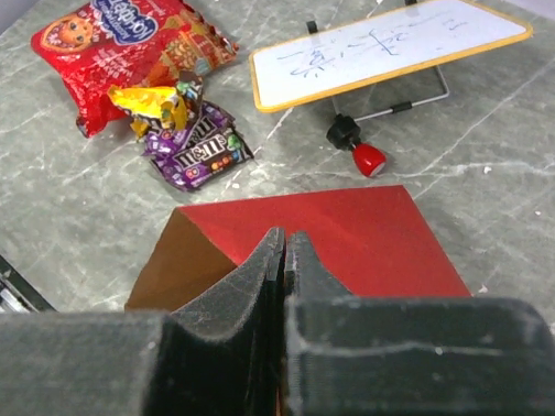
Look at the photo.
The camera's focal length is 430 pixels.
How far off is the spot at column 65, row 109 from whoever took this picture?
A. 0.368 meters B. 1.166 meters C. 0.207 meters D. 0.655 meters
D.
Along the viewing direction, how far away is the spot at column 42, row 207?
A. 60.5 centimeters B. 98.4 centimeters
A.
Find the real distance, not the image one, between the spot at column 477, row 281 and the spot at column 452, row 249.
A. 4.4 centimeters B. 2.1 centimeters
A.
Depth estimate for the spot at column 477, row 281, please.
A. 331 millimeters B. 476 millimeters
B.
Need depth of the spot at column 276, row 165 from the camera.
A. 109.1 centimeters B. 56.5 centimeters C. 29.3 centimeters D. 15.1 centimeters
B.
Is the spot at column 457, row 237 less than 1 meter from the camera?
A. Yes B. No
A.
